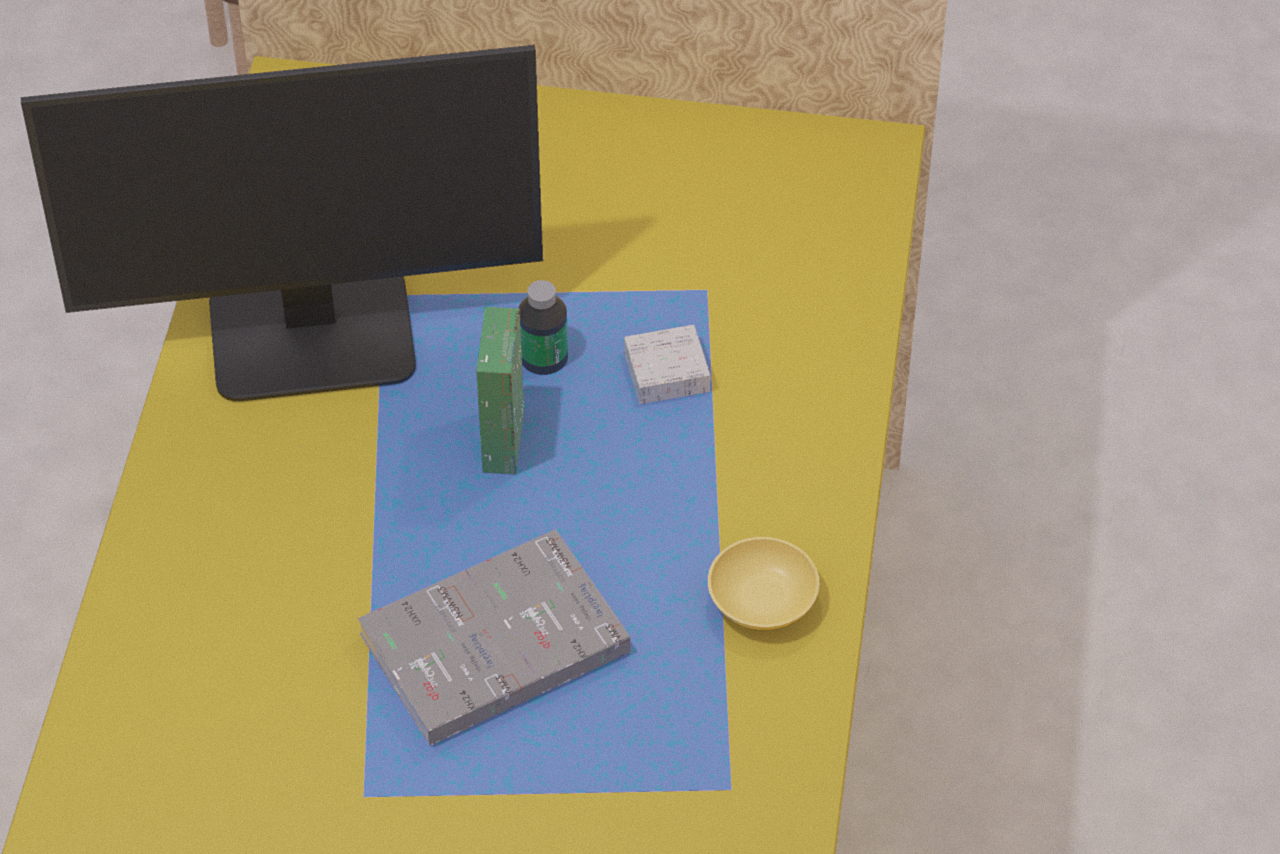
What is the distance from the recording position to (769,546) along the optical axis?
3.299 meters

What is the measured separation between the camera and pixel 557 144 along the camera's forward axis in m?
3.696

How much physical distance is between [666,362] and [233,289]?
0.477 metres

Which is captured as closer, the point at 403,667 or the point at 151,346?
the point at 403,667

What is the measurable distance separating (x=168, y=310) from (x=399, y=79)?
126.6cm

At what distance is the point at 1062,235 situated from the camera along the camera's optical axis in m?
4.490

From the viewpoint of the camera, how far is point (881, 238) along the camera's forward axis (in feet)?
11.820

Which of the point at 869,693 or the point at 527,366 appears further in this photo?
the point at 869,693

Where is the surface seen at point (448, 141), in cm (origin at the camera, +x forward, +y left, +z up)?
(329.9, 20.0, 29.8)

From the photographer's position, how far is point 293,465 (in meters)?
3.395

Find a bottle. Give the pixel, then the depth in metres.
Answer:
[543,330], 3.416 metres

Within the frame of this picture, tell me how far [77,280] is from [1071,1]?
6.405 ft

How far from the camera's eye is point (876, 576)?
4111 mm

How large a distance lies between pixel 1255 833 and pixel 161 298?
1489 millimetres

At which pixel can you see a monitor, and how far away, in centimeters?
(293,204), 333.8 centimeters

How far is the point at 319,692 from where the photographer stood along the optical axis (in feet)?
10.531

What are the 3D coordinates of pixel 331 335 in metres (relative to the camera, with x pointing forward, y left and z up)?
(3.497, 0.341, 0.101)

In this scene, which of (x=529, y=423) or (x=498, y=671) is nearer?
(x=498, y=671)

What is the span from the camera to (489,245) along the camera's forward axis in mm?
3431
